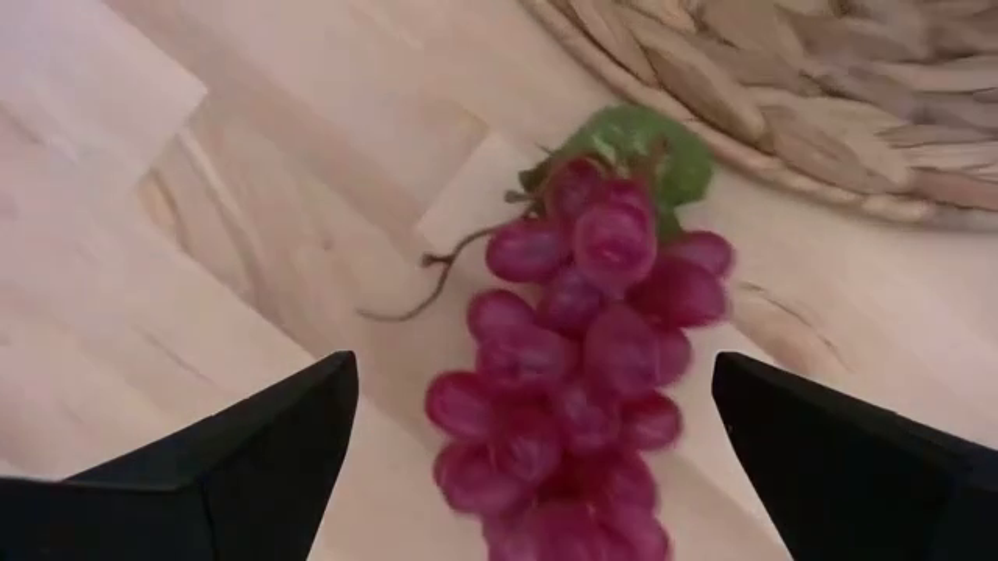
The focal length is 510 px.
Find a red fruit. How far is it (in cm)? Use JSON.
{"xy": [459, 396], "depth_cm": 12.2}
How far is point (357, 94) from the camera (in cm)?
15.6
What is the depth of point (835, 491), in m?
0.07
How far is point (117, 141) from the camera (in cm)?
15.9
